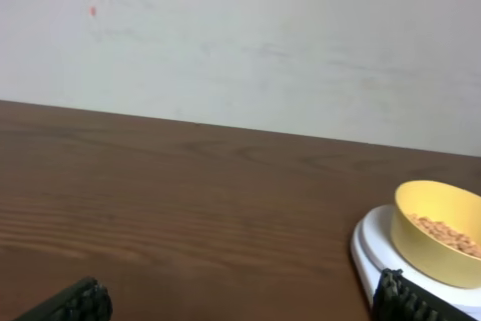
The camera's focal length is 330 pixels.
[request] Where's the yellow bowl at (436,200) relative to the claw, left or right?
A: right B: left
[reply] A
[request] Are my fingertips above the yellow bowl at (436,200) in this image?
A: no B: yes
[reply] A
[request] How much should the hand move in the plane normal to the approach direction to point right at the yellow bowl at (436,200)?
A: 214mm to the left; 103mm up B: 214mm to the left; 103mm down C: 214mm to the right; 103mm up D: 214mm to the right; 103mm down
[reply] D
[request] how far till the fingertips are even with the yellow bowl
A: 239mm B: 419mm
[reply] A
